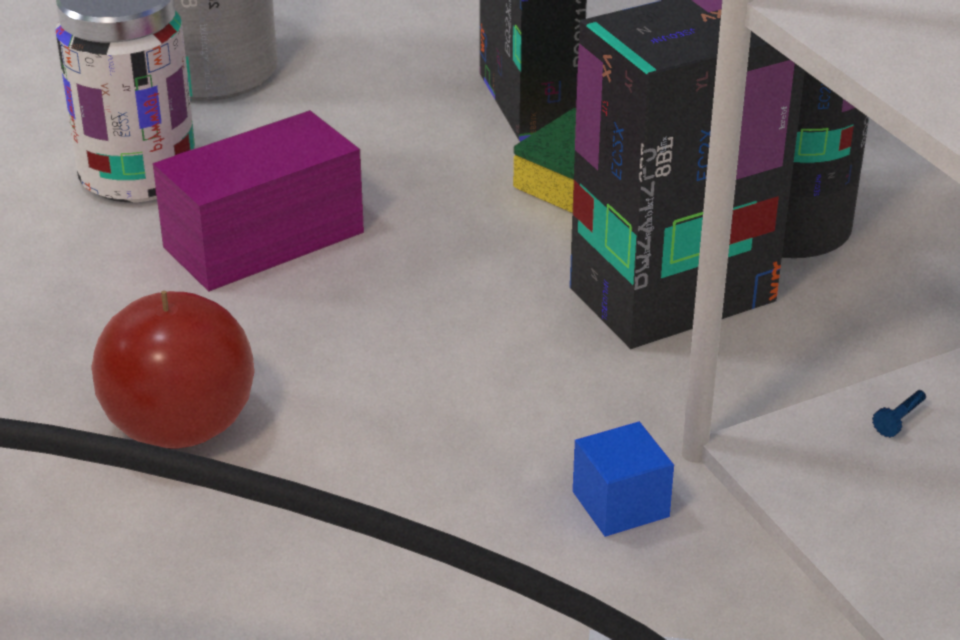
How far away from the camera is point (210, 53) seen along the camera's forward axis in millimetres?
1103

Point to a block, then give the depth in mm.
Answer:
(622, 478), 789 mm

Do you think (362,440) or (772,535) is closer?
(772,535)

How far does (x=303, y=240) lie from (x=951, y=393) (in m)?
0.35

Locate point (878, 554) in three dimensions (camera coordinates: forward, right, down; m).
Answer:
(0.784, 0.175, 0.103)

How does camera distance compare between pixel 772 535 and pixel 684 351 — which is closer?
pixel 772 535

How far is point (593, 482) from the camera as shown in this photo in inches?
31.59

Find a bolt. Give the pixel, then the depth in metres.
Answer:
(893,417), 0.839 metres

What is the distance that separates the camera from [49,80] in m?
1.15

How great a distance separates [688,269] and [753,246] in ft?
0.13

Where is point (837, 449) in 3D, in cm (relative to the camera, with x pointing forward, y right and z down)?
(84.1, 16.9, 6.1)

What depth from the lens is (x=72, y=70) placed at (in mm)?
984

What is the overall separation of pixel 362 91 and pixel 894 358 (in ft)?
1.31

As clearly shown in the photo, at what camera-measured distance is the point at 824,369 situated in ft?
2.97

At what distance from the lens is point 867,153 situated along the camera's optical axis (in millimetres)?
1078

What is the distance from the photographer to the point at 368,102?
1.13 m

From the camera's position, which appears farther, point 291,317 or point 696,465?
point 291,317

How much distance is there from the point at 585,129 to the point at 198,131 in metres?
0.30

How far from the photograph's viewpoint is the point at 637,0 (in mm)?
1244
